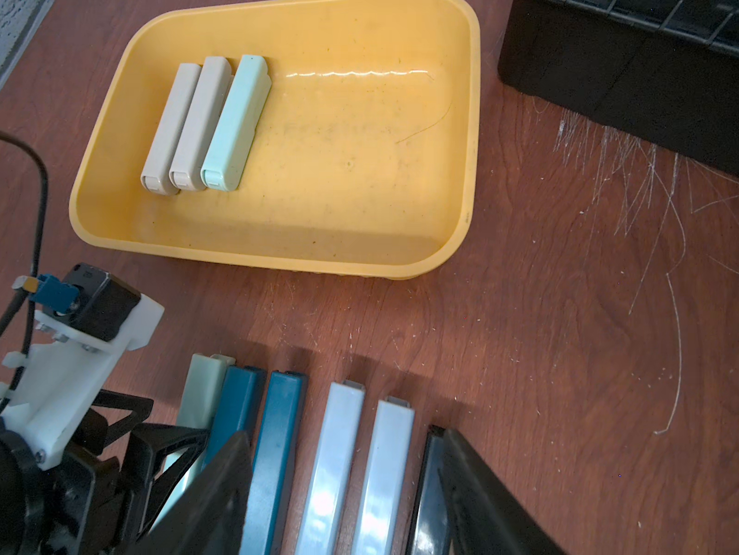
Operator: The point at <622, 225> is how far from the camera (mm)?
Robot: 278
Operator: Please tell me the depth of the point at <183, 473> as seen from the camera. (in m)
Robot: 0.223
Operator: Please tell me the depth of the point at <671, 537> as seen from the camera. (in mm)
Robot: 225
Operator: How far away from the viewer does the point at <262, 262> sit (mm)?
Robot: 223
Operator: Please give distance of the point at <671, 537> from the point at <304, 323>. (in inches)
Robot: 11.7
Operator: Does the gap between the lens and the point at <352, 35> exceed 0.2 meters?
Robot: yes
